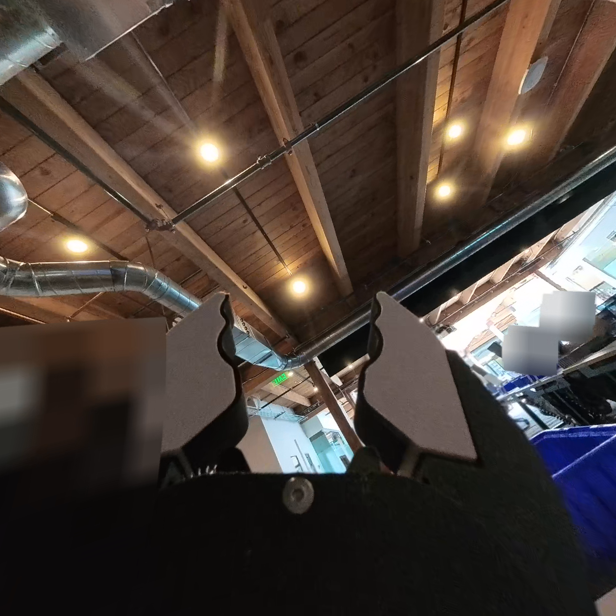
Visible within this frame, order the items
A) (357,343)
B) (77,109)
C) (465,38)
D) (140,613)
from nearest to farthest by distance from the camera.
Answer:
(140,613), (77,109), (465,38), (357,343)

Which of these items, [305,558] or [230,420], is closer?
[305,558]

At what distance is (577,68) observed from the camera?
3.21 m

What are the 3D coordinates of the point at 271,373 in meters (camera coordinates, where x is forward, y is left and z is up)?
(4.605, 0.641, -1.158)

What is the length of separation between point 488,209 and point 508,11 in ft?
8.42

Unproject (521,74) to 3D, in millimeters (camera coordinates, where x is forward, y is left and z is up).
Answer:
(2668, -2139, 2335)

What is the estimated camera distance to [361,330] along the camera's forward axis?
4739mm

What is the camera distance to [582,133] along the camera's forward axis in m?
4.23

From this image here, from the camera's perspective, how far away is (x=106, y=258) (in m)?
2.40

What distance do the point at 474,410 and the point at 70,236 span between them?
115.44 inches

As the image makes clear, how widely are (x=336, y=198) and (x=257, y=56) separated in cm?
166.8

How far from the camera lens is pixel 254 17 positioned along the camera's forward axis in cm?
144.8

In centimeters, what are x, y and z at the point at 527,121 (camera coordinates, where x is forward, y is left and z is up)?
(373.3, -308.2, 260.4)

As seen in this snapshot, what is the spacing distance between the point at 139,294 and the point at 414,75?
330.8cm

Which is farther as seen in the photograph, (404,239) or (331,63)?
(404,239)

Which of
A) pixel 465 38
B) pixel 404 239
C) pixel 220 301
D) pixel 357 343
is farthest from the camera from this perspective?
pixel 357 343

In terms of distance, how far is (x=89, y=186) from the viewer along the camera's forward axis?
1.96 m

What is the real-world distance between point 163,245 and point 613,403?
5.63m

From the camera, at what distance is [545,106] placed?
3.67m

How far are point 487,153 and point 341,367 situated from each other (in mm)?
3787

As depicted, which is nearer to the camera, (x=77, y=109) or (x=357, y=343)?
(x=77, y=109)

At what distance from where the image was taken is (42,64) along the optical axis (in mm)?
1441

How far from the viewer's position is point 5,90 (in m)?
1.23
